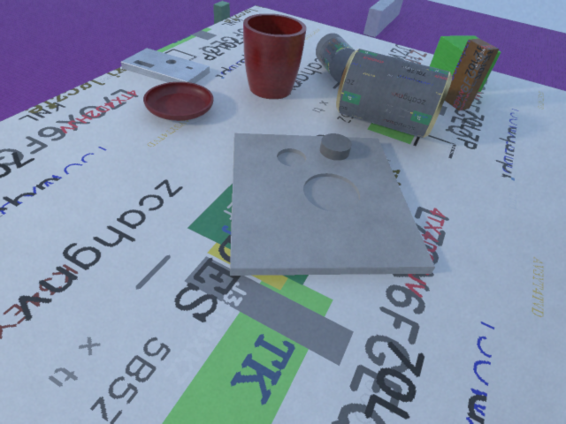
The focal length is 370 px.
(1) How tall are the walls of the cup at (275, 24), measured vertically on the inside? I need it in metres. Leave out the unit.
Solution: 0.074
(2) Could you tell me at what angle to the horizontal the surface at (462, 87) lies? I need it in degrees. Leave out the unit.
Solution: 90
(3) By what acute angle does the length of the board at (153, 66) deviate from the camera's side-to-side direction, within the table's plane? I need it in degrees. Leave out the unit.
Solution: 23
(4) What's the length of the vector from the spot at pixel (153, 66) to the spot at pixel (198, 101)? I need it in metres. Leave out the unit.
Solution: 0.095
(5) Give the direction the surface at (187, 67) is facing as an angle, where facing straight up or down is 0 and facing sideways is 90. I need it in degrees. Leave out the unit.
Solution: 1
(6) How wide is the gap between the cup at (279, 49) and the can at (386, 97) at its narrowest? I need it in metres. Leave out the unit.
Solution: 0.059
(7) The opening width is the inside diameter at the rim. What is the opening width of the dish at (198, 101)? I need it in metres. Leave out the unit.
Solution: 0.072
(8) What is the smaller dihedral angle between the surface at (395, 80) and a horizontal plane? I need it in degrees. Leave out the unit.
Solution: 44
